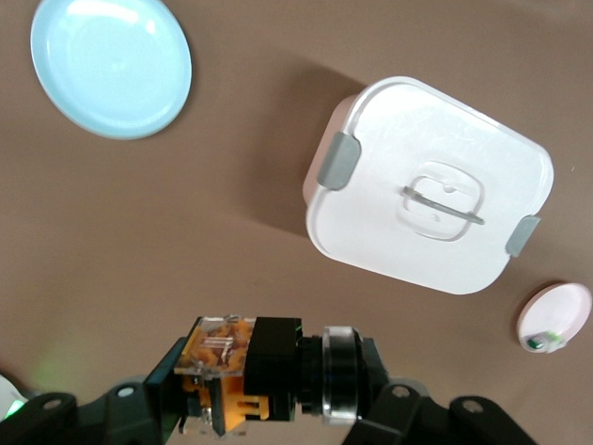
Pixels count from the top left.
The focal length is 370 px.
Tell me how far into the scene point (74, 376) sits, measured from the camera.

62.6 cm

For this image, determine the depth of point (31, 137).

48.5 cm

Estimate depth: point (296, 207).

60.4 cm

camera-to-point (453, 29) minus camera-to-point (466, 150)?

9.7 cm

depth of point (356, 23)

52.4 cm

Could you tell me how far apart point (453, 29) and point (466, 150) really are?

22.8 cm

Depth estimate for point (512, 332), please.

83.2 cm

